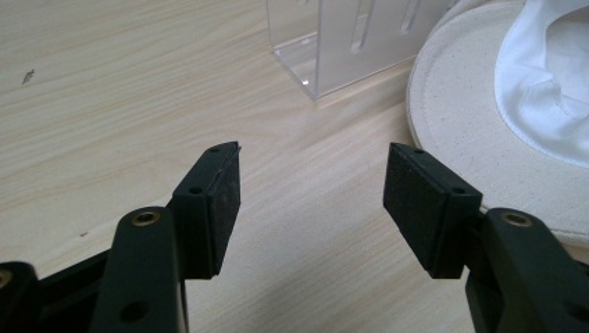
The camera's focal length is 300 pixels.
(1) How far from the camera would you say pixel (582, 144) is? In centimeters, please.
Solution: 16.6 centimeters.
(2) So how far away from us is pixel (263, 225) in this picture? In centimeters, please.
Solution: 15.3 centimeters.
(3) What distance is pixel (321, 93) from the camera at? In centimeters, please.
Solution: 19.9 centimeters.
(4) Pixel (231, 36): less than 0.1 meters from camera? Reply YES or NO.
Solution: NO.
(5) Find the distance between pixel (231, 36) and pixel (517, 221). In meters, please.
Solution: 0.236 meters.
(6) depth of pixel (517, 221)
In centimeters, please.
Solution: 6.7 centimeters.
